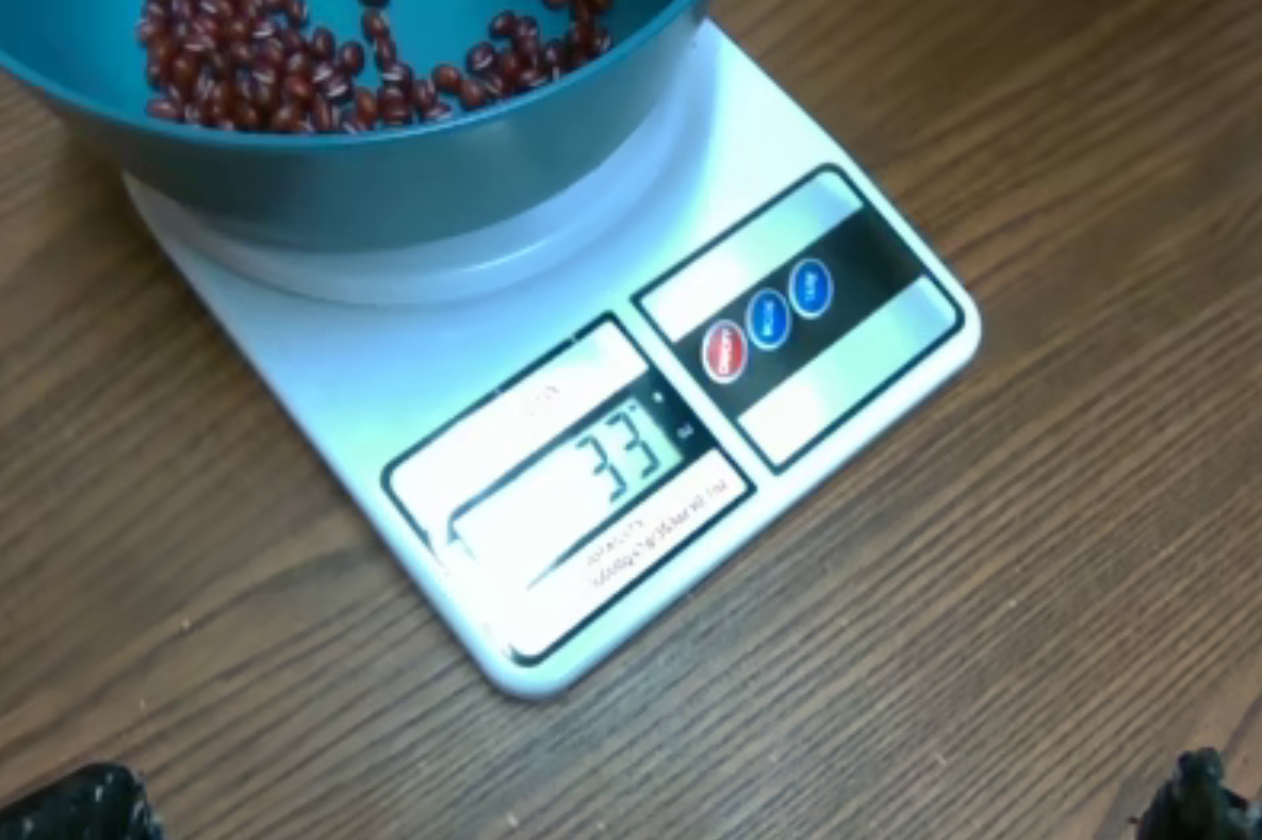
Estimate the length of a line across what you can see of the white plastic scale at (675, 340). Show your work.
Physical size ≈ 15.0 cm
Opposite edges: (324, 455), (791, 99)
Apparent size = √((791 − 324)² + (455 − 99)²) = 587 px
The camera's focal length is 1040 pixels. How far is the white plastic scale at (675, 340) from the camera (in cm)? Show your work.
Depth = focal length × physical size ÷ apparent size = 1040 × 15.0 ÷ 587 = 26.6 cm
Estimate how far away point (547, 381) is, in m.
0.242
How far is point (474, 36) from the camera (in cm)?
25.2
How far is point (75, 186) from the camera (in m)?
0.276
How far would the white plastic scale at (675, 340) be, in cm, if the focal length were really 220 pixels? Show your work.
Depth = focal length × physical size ÷ apparent size = 220 × 15.0 ÷ 587 = 5.6 cm
